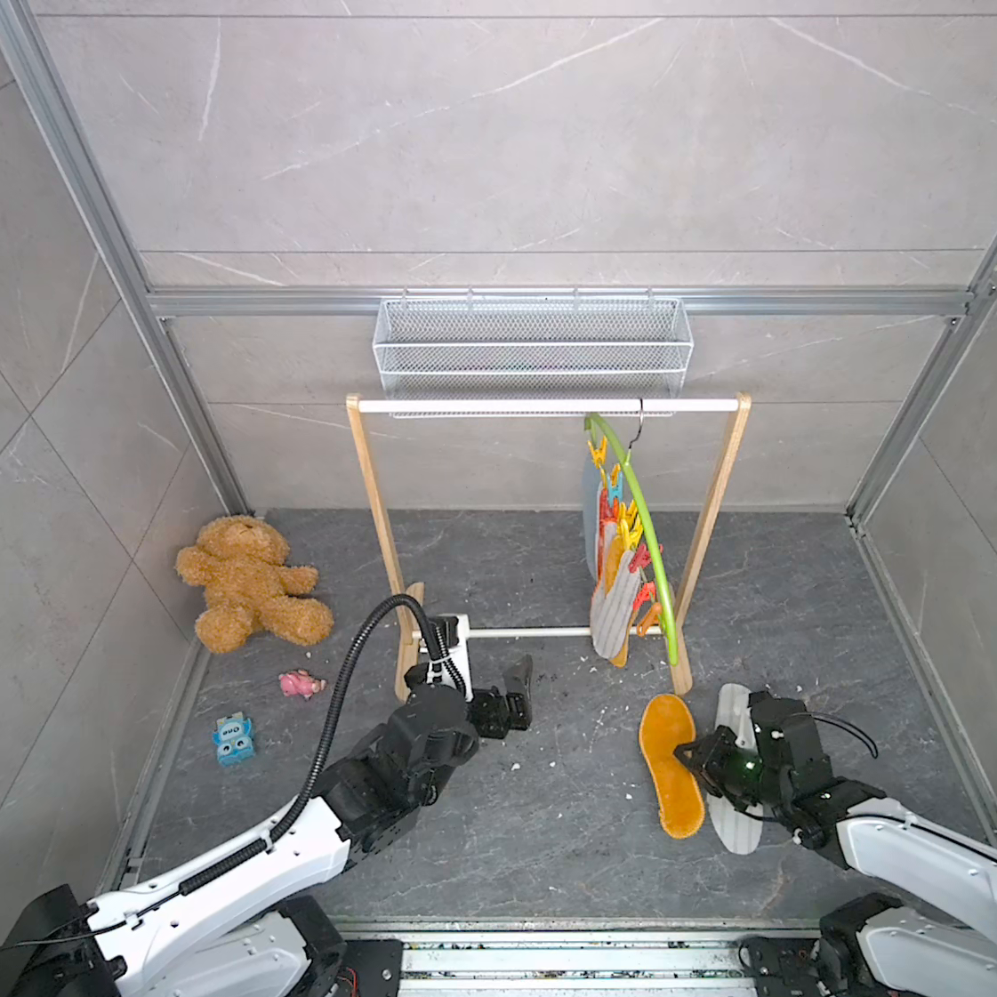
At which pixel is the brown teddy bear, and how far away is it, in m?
(259, 591), 1.025 m
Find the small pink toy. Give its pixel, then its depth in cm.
(298, 683), 96.5 cm
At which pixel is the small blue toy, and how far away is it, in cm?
(235, 733), 92.8 cm
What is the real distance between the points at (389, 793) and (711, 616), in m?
0.669
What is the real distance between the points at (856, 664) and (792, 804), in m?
0.438
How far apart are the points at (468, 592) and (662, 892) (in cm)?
54.2
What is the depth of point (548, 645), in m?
1.046
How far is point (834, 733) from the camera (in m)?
0.950
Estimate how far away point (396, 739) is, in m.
0.569
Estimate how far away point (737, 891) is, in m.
0.816
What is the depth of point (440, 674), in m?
0.655
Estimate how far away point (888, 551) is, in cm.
121.3
